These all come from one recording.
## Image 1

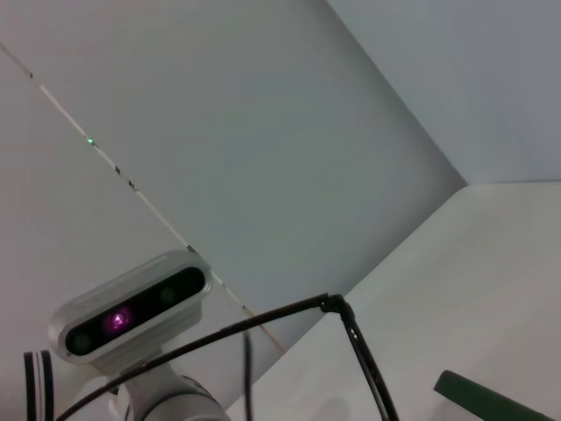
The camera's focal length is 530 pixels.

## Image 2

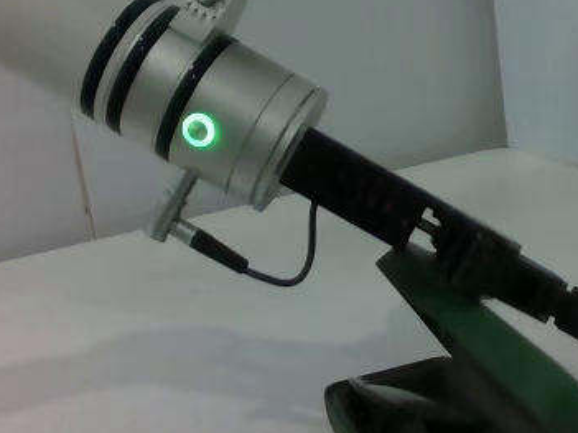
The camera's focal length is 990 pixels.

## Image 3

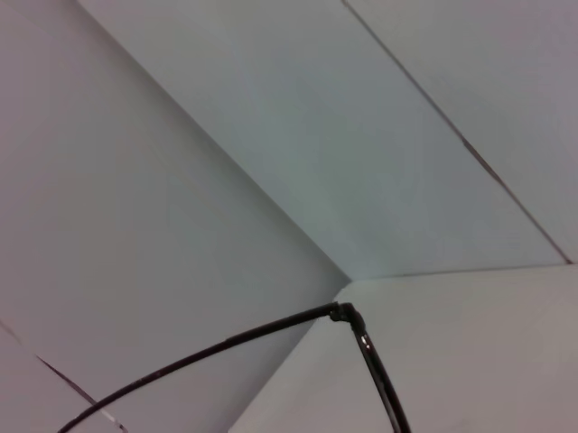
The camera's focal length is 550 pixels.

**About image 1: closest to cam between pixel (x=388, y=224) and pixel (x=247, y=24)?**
That's pixel (x=247, y=24).

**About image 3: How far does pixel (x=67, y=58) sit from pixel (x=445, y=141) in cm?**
About 48.1 cm apart.

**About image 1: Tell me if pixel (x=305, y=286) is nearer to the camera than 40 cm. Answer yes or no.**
No

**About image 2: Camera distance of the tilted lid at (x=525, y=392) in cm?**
The camera is 34.3 cm from the tilted lid at (x=525, y=392).

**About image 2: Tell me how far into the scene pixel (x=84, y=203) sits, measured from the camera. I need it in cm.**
Roughly 80.9 cm.

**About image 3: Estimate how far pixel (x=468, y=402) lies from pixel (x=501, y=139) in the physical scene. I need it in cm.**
That's roughly 23.0 cm.

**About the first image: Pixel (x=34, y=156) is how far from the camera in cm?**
Looks like 63.3 cm.

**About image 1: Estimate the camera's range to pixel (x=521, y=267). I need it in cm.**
56.7 cm, roughly.

